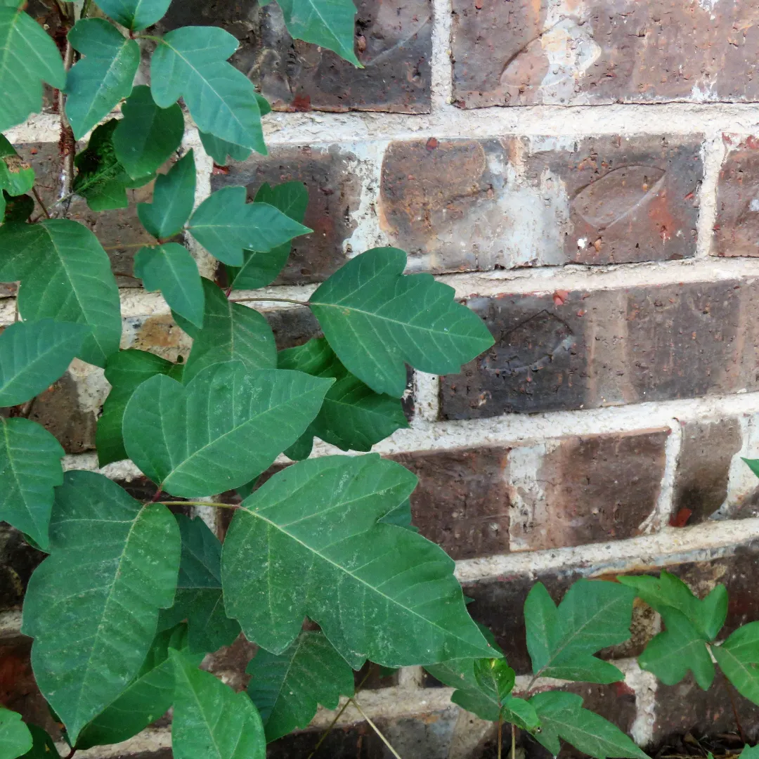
which of the weathered brick at (x=540, y=201) and the green leaf at (x=98, y=594) does the camera see from farther away
I'd go with the weathered brick.
What's the 3D distance the weathered brick at (x=540, y=201) to the point at (x=254, y=341)? Use mm.
It comes to 227 mm.
How far are the point at (x=481, y=243) and the green leaf at (x=98, y=594) from each other? Use mm.
The distance is about 336 mm.
Is the point at (x=563, y=200) nearer to the point the photo was taken from than the point at (x=254, y=341)? Return a boolean.
false
How far does the point at (x=481, y=243) lie from the point of view of this shot? Use mm.
Looks like 678 mm.
Depth reading at the point at (x=627, y=76)? Use mm.
It's 667 mm away.
Can you measure the point at (x=627, y=76) to the point at (x=563, y=200)? Use mm.
The distance is about 86 mm.
